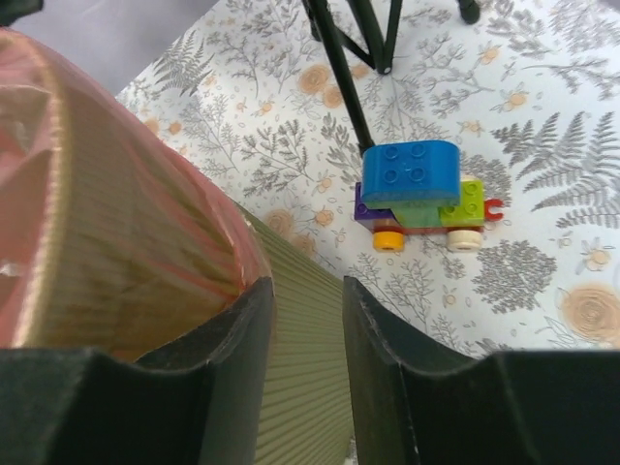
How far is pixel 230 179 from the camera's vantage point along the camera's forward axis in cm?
45.9

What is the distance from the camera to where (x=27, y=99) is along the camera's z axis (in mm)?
95

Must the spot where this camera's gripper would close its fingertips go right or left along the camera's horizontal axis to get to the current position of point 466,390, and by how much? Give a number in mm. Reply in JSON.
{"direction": "right", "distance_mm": 19}

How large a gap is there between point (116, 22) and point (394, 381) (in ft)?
2.27

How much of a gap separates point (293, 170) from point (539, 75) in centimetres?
25.3

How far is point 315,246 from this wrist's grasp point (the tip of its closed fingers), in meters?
0.24

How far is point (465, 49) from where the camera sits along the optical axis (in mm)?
379

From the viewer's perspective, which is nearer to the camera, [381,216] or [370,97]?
[381,216]

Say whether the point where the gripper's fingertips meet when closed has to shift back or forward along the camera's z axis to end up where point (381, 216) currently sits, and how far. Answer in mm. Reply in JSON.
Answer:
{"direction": "forward", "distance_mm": 149}

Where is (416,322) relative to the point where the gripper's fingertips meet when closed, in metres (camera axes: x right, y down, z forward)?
(0.093, 0.055, 0.181)

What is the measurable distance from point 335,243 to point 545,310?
0.615 ft

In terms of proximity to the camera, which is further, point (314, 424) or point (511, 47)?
point (511, 47)

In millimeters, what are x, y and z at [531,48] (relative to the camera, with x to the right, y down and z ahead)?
(207, -176, 352)

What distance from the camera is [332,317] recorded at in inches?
11.65

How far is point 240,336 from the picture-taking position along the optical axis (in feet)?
0.29

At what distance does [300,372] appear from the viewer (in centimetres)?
22.6

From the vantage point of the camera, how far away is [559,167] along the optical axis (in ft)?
1.03

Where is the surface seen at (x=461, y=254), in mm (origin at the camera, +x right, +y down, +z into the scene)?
(131, 15, 329)

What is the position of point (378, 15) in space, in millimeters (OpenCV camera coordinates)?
(78, -254, 434)

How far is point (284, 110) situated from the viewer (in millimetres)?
454

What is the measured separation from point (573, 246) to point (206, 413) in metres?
0.33

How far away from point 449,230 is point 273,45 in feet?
1.11

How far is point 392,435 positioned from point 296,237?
0.34 m

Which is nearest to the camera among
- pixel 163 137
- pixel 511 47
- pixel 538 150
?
pixel 538 150

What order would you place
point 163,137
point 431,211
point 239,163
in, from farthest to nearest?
point 163,137 → point 239,163 → point 431,211

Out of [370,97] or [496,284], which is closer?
[496,284]

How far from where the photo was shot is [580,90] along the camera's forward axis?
1.065 ft
